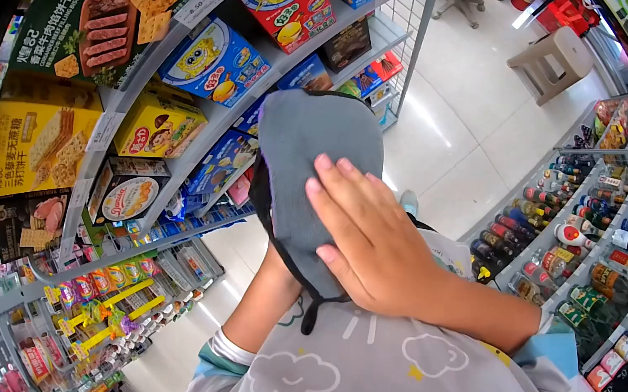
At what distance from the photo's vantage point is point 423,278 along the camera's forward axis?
0.215 meters

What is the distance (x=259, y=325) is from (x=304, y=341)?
0.072 m

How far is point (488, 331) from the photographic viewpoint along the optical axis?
209 millimetres

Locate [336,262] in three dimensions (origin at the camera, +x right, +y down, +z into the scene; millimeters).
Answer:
(20, 60, 224)

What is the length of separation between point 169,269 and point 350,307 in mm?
1429

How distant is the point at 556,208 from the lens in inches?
37.77

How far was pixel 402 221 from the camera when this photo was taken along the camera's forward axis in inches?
9.03

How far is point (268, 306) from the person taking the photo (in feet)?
0.915

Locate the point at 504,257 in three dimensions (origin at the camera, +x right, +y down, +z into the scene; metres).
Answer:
(0.938, 0.300, 0.979)

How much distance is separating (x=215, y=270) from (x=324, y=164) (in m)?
1.611

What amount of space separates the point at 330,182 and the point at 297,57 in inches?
9.61

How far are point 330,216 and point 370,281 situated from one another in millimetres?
69

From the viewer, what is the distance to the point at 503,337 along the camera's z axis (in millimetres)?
206

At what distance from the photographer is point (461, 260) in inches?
17.09

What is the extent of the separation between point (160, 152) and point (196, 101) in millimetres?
109

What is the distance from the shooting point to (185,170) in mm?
405

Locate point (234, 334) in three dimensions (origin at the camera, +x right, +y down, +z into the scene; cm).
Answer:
(-11.5, 18.8, 30.0)

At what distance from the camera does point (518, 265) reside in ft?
2.724
